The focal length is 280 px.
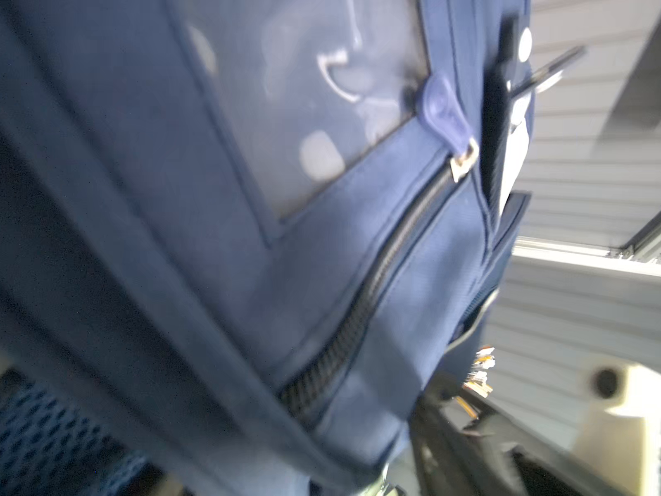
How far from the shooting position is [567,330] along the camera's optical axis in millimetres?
730

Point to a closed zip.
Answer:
(386,266)

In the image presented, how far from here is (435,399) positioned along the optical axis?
0.222 meters

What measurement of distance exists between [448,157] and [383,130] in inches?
1.56

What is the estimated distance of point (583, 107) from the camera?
1.584 feet

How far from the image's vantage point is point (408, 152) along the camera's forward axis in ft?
0.270

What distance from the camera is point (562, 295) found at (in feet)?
2.507

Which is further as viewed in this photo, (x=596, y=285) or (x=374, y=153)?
(x=596, y=285)

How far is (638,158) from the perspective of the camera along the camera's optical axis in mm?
526

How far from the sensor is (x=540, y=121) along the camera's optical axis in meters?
0.526

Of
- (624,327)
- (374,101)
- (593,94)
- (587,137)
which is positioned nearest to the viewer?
(374,101)

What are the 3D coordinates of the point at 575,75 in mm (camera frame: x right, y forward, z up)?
(369, 448, 244)

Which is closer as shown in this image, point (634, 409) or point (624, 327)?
point (634, 409)

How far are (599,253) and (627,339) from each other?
197 mm

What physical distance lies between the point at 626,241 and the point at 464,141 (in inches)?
34.82

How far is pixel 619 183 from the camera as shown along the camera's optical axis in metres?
0.580

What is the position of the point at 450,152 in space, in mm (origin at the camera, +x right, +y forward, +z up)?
(42, 102, 32)

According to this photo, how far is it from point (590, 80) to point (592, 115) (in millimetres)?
66
